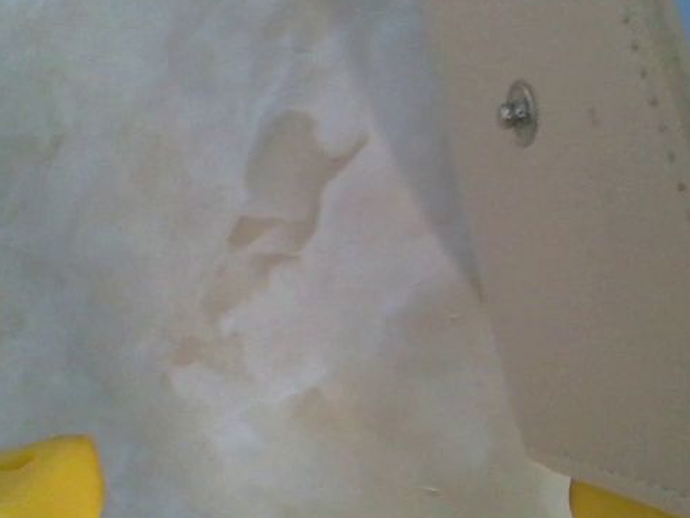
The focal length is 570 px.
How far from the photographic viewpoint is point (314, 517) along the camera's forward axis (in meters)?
0.14

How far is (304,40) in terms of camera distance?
0.15m

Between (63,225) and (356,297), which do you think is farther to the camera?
(63,225)

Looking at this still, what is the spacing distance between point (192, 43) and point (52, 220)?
68mm

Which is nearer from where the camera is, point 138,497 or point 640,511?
point 640,511

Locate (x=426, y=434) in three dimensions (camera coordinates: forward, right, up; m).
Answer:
(0.135, 0.020, -0.042)

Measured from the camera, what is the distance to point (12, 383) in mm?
170

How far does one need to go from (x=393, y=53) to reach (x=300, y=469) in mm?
108

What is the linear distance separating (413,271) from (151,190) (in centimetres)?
7.8

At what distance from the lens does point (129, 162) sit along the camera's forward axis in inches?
6.34

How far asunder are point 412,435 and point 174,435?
6.6 centimetres

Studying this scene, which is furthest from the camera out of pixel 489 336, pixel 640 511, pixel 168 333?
pixel 168 333

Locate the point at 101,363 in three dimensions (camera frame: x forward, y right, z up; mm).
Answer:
(162, -71, -30)

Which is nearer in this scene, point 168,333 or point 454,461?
point 454,461

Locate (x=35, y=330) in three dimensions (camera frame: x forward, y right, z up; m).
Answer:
(0.168, -0.094, -0.022)

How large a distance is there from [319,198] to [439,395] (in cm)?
5.7

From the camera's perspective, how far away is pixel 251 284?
149 millimetres

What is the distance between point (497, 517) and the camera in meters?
0.13

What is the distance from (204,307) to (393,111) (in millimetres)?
72

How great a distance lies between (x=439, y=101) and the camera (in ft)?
0.45

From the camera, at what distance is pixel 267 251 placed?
14.8 cm

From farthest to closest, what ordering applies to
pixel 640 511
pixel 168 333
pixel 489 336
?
1. pixel 168 333
2. pixel 489 336
3. pixel 640 511

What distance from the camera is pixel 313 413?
143mm
